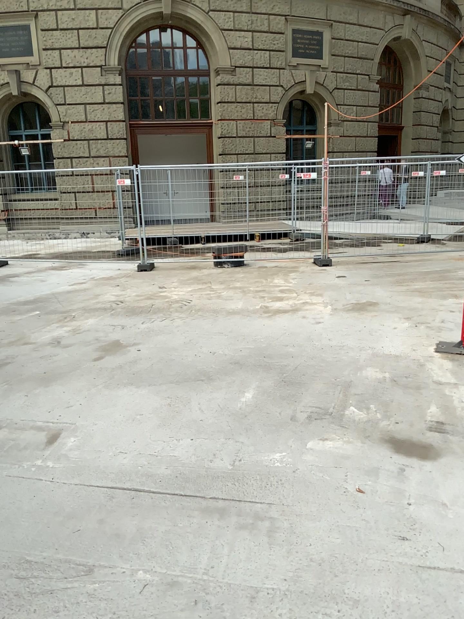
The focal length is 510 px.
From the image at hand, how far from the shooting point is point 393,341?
488 cm

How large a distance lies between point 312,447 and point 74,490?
4.19 feet

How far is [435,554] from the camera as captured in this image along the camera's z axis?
2033 mm

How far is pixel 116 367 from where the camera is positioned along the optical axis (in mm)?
4277

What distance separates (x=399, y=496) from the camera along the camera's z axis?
242 cm

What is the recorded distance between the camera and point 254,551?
206cm

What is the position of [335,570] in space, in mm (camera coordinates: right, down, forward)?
(390, 997, 1945)

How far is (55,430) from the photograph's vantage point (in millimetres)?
3146

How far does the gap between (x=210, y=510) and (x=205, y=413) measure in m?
1.06

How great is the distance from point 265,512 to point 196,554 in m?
0.39

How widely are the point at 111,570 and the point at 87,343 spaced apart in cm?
315

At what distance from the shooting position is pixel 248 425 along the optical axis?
10.4 ft

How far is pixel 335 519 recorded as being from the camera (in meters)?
2.24

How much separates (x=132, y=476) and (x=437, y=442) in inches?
67.4

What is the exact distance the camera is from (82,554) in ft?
6.78

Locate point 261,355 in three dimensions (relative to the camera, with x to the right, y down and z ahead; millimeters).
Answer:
(247, 421, 4527)

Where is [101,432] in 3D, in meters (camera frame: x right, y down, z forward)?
(-0.80, 0.76, 3.10)
